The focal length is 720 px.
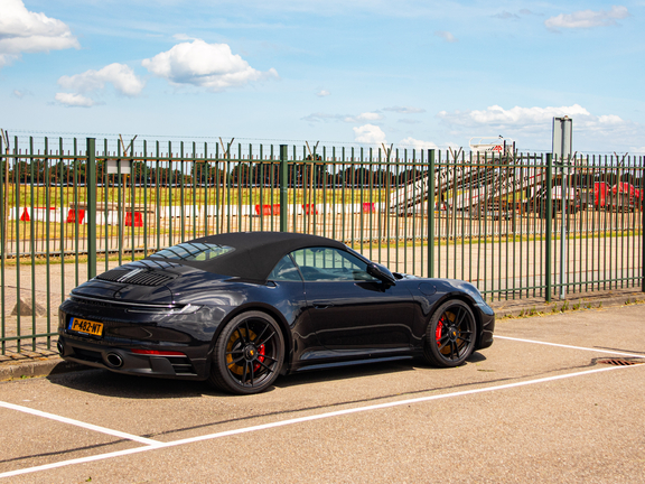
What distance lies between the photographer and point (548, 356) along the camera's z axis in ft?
26.5

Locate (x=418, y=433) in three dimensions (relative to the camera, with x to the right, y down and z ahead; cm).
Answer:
(68, 135, 512)

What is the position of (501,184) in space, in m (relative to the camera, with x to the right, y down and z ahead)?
(2.88, -0.93, 11.65)

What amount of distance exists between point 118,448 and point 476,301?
13.9 ft

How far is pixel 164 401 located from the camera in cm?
595

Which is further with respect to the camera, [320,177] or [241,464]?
[320,177]

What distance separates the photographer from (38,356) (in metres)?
7.29

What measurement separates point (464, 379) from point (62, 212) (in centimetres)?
420

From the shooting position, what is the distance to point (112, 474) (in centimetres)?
426

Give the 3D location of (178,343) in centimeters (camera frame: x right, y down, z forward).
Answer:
(-114, 80, 575)

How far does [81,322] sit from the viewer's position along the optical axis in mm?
6056

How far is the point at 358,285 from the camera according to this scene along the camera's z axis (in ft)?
22.7

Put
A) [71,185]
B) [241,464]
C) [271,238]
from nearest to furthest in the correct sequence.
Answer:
1. [241,464]
2. [271,238]
3. [71,185]

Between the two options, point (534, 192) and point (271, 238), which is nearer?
point (271, 238)

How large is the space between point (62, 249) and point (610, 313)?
27.8 feet

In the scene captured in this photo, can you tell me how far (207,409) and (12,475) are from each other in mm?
1730

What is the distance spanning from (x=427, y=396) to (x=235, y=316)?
1790 mm

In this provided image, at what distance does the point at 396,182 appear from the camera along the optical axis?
1039 cm

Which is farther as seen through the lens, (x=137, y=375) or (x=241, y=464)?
(x=137, y=375)

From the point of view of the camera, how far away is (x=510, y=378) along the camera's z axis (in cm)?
701

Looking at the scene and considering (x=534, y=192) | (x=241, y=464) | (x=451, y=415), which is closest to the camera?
(x=241, y=464)

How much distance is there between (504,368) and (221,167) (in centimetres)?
393

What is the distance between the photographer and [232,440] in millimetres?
4903
